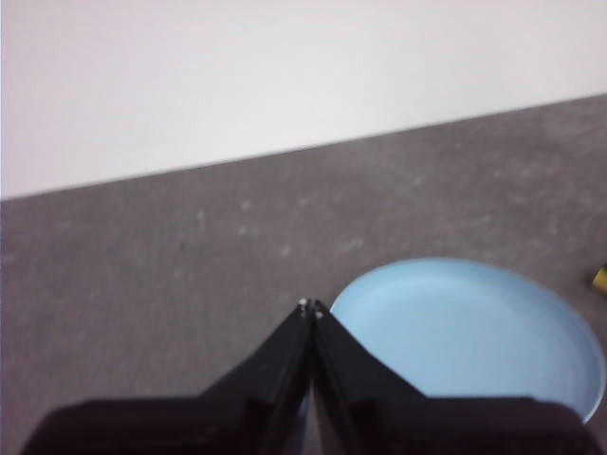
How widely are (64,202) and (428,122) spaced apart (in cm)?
68.0

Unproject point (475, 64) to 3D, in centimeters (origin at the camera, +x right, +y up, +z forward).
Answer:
(32.4, 32.2, 85.3)

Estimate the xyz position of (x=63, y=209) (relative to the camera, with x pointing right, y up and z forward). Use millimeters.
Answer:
(-370, 27, 647)

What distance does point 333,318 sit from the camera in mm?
114

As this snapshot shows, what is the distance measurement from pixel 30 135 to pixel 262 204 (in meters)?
0.382

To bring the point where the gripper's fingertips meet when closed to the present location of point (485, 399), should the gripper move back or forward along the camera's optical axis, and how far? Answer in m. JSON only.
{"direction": "back", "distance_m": 0.066}

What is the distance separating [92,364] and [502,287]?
365mm

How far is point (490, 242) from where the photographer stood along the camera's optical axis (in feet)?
1.620

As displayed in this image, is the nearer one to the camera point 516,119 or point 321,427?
point 321,427

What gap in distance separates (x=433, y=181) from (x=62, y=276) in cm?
50.7

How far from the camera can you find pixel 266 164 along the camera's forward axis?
0.755 metres

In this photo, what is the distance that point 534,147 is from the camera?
2.411 ft

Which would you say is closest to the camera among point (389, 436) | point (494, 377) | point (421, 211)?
point (389, 436)

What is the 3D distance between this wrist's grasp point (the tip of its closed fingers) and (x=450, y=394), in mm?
232

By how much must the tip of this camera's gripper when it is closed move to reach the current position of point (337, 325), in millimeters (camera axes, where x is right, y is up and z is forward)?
(6, 4, -11)

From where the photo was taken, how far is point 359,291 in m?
0.397

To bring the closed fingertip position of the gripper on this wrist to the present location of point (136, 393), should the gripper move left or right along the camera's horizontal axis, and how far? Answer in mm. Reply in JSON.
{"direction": "left", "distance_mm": 136}

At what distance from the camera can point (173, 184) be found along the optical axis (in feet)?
2.311

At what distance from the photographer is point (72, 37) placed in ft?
2.055

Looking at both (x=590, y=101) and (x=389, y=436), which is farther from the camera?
(x=590, y=101)

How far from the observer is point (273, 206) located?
610mm

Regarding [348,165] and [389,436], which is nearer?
[389,436]

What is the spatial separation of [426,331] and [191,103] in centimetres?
54.8

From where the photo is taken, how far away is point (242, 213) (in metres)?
0.599

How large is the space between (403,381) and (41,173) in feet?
2.541

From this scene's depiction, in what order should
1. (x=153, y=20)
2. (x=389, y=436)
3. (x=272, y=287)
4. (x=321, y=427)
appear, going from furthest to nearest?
(x=153, y=20)
(x=272, y=287)
(x=321, y=427)
(x=389, y=436)

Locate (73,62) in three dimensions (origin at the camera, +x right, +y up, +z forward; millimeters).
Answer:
(-351, 246, 641)
